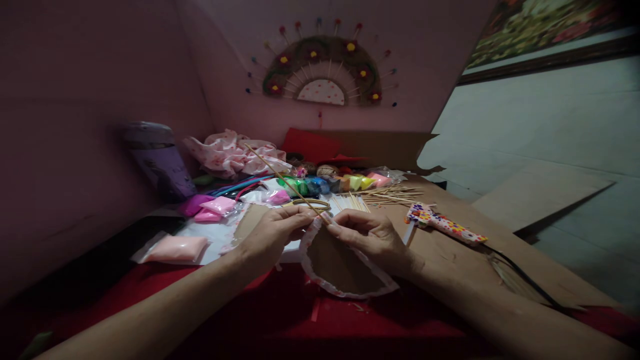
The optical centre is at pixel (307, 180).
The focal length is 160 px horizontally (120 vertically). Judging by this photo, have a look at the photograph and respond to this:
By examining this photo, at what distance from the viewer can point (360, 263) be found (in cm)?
19.2

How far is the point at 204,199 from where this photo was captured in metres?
0.341

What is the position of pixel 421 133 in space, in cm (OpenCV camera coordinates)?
(41.4, -22.9, 56.9)

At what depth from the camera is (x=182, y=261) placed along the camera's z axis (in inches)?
8.62

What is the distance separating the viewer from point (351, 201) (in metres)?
0.398

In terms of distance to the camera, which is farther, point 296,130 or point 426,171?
point 426,171

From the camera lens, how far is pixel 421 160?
5.514 ft

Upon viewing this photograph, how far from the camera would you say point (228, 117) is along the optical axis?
514mm

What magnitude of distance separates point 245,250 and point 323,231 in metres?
0.093

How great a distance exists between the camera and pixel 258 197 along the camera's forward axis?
370 millimetres

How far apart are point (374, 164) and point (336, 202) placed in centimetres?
32.5

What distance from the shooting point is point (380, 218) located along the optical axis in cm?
19.0

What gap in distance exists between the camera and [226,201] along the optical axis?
338 millimetres

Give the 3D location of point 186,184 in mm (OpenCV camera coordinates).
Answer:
(-259, 10, 337)

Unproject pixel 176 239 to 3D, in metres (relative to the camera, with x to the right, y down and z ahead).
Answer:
(-0.200, 0.120, 0.240)

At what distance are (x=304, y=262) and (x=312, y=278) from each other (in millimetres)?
26

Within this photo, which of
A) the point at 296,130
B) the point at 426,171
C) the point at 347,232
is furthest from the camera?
the point at 426,171

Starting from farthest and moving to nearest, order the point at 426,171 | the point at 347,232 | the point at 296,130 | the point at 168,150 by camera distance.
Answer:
1. the point at 426,171
2. the point at 296,130
3. the point at 168,150
4. the point at 347,232

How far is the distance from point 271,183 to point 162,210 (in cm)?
24.3

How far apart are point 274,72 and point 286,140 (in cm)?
23.9

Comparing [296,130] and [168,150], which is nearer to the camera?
[168,150]

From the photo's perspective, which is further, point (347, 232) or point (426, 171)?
point (426, 171)

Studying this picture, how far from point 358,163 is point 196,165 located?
1.769ft
